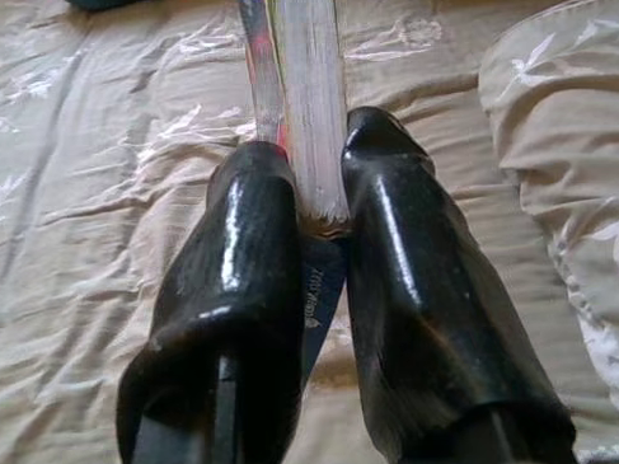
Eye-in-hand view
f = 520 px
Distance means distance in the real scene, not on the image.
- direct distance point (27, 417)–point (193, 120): 41.0 cm
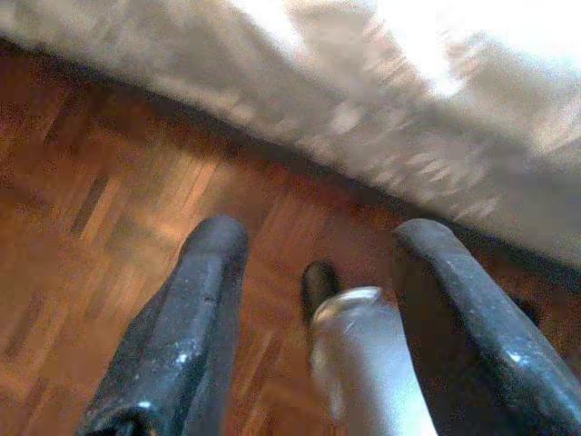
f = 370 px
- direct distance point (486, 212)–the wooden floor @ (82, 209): 70.3 cm
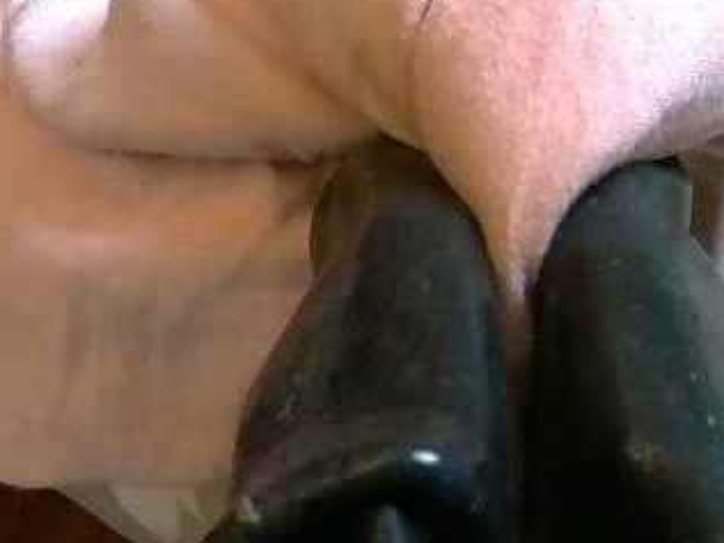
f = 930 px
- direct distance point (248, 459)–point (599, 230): 3.2 cm
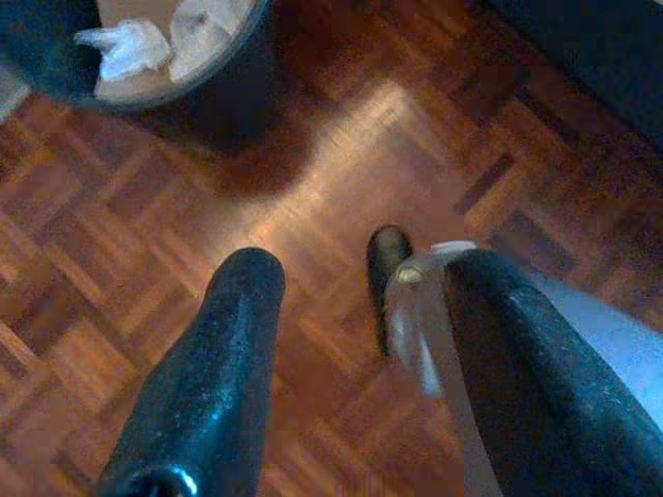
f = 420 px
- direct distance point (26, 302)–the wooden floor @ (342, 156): 54.6 cm
